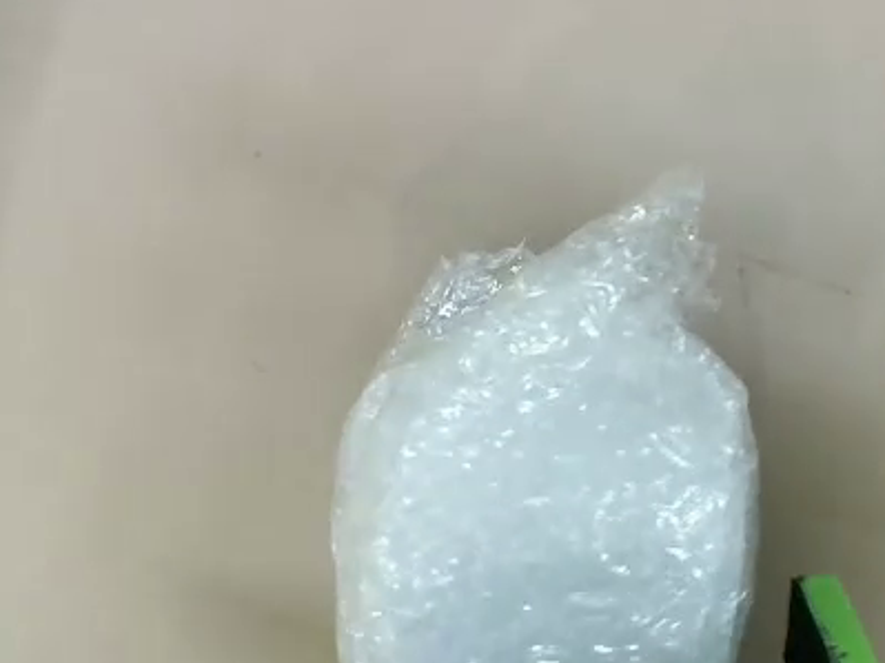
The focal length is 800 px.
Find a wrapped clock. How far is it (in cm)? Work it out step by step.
Pixel: (557, 449)
Endpoints: (335, 564), (755, 521)
Size in the image = √((755 − 335)² + (564 − 521)²) = 422 px
Real size ≈ 6.3 cm
Distance = focal length × real size / size in the image = 800 × 6.3 / 422 = 11.9 cm
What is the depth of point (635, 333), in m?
0.109
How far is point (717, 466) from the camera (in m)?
0.107
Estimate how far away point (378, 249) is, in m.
0.167
